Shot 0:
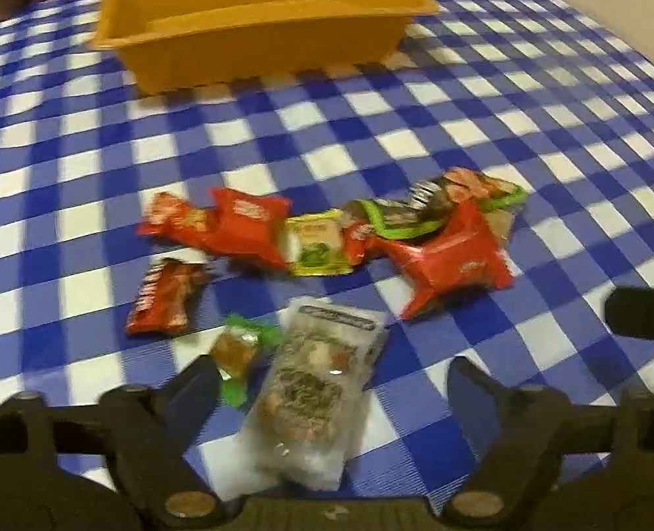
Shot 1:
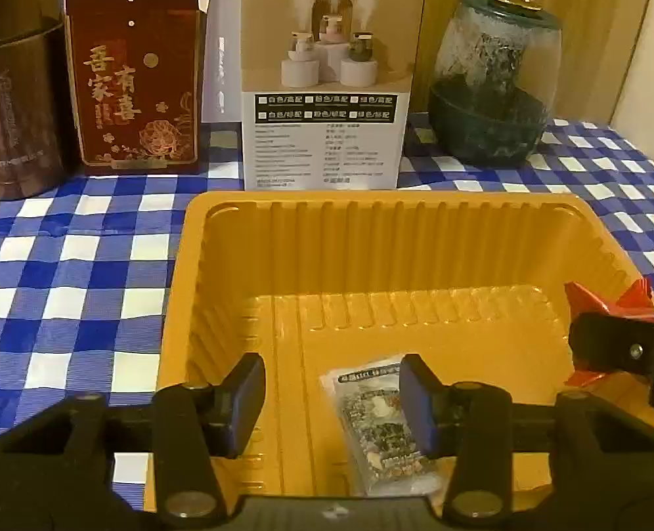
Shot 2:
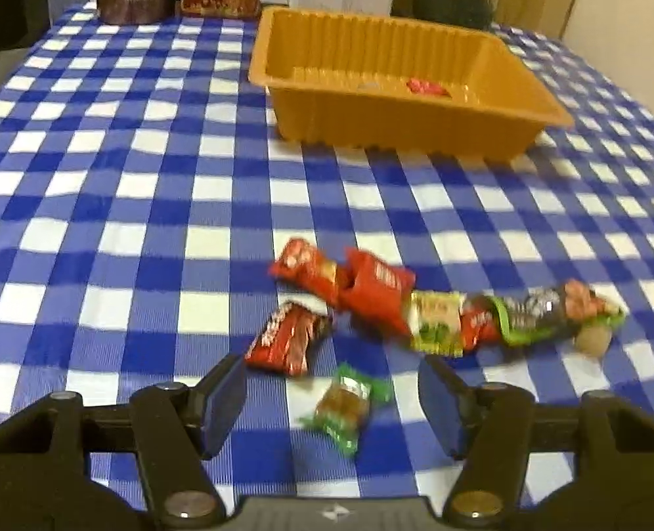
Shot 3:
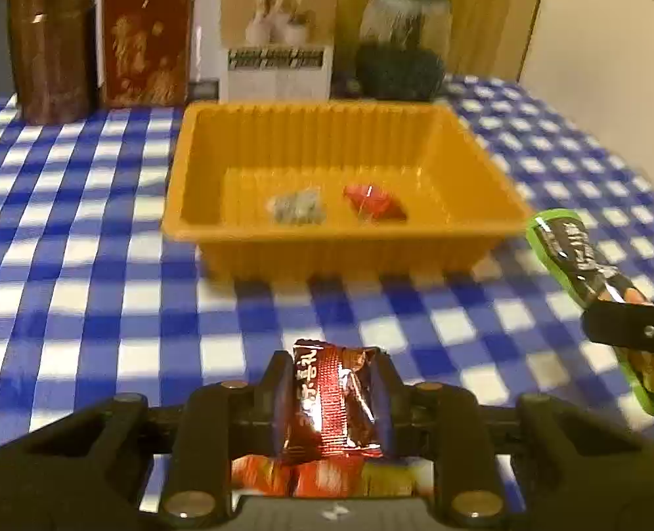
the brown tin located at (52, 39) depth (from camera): 45.2cm.
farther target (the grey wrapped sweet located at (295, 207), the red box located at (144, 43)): The red box.
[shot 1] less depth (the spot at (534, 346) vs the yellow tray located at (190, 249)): The yellow tray located at (190, 249).
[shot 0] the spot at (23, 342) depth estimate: 22.0cm.
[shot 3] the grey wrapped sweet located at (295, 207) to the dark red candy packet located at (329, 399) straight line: 28.2cm.
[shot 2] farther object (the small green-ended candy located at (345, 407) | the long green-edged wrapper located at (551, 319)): The long green-edged wrapper.
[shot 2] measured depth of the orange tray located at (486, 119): 37.7cm.
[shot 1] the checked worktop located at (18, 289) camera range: 29.4cm.
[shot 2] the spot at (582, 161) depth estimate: 45.9cm.
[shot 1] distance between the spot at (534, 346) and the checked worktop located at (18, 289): 35.6cm.
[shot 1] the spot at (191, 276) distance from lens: 24.1cm.
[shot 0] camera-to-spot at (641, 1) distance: 46.1cm.
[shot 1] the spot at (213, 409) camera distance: 9.9cm.
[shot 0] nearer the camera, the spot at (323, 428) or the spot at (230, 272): The spot at (323, 428).
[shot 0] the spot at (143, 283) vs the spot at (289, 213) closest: The spot at (143, 283).
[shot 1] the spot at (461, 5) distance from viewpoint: 40.7cm.
